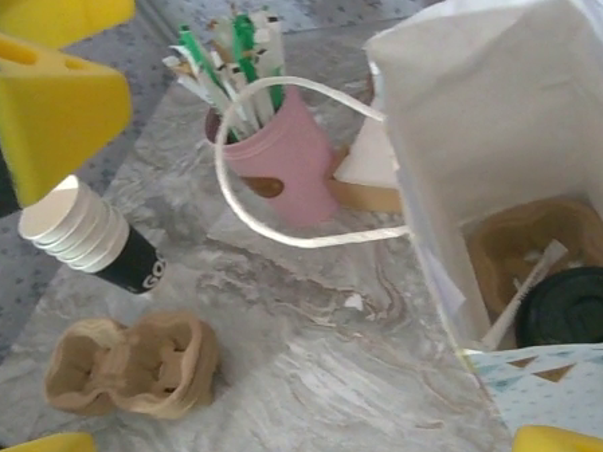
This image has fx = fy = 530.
how far between point <105, 107> and the brown pulp tray at <525, 235> 41.5 cm
What depth does the camera see point <97, 393> at? 53.9 cm
Please compare the brown pulp tray at <525, 235> and point <105, 107> and say which is nearer to the camera. point <105, 107>
Camera-wise, point <212, 283> or point <477, 407>, which is closer? point <477, 407>
How much distance separates the camera from point <529, 125>? 37.3 cm
distance from camera to point <235, 189>? 73.4 cm
From where this photo was taken, how far away is point <3, 279>? 82.2 cm
